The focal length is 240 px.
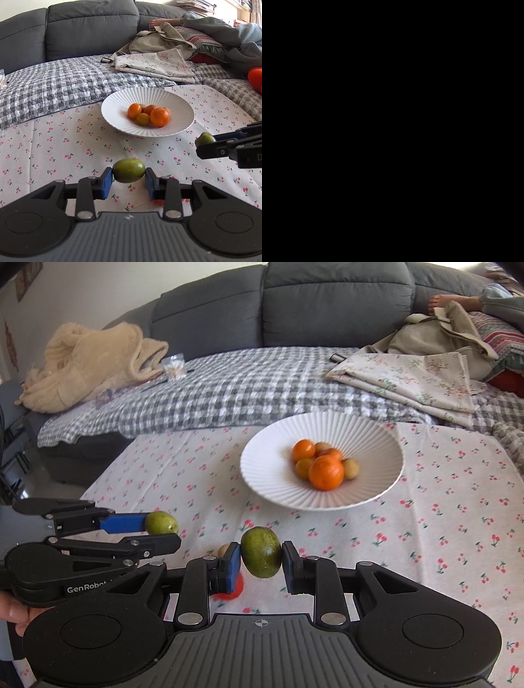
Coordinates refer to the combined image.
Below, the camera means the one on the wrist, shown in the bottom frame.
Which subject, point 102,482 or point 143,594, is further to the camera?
point 102,482

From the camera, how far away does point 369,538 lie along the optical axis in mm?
241

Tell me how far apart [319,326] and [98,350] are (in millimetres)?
1016

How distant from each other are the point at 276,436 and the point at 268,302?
0.759 metres

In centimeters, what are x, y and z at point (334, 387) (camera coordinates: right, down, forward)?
(13.9, -19.4, 42.9)

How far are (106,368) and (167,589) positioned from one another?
1254mm

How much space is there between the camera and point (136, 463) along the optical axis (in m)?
0.464

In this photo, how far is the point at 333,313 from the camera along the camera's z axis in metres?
0.661

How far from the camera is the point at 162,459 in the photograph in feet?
1.477

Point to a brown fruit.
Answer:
(223, 550)

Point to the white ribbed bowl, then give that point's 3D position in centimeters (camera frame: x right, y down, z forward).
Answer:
[275, 471], at (1.7, -2.2, 32.4)

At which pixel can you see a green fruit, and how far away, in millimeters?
(261, 552), 129 millimeters

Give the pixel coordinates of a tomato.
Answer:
(237,591)

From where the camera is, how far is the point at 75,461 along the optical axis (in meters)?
0.864

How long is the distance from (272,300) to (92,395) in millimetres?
948

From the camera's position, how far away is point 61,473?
1.069 metres

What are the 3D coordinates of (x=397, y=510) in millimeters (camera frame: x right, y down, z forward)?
(160, 26, 259)

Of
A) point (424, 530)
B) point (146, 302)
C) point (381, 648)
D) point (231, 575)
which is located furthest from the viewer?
point (146, 302)

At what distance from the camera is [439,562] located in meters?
0.196

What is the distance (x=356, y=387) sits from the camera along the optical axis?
418 mm

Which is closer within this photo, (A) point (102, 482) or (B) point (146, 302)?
(A) point (102, 482)
